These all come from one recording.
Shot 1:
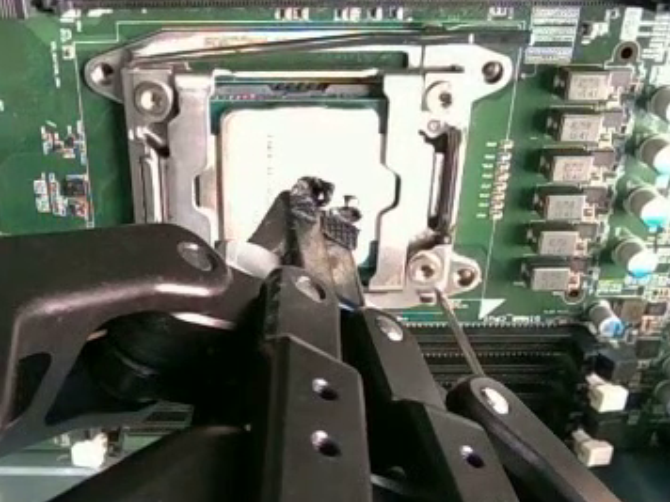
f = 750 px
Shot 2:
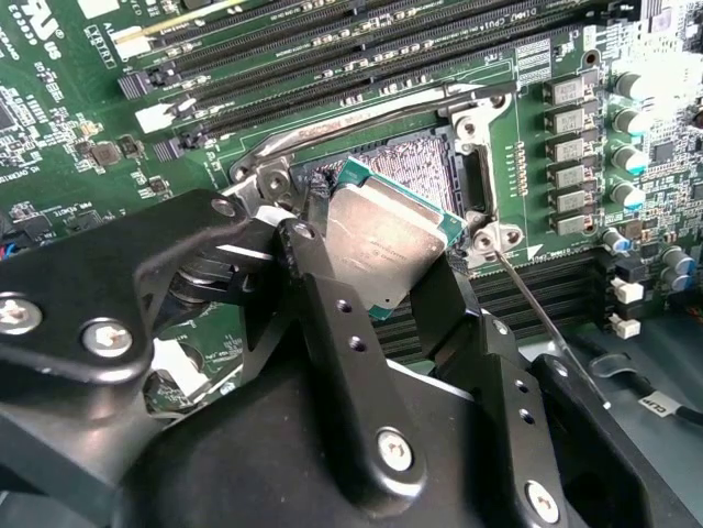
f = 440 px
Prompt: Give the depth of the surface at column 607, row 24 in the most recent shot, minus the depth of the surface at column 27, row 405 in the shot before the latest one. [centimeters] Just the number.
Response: 3.5

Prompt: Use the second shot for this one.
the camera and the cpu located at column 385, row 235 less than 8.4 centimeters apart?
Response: No.

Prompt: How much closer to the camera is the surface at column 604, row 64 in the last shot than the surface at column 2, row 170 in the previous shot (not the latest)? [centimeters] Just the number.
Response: 4.1

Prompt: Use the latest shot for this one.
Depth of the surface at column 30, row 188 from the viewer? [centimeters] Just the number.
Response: 16.1

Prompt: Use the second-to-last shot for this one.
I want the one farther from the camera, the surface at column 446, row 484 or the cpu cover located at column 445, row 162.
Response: cpu cover located at column 445, row 162

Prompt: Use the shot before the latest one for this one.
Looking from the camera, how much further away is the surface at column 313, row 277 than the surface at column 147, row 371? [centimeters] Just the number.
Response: 2.8

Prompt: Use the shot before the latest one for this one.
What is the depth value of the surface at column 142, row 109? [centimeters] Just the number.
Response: 17.5

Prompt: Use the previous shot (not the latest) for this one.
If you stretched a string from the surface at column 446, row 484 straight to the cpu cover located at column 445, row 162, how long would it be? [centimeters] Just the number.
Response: 11.5

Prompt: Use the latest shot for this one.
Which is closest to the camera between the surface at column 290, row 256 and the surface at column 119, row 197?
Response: surface at column 290, row 256

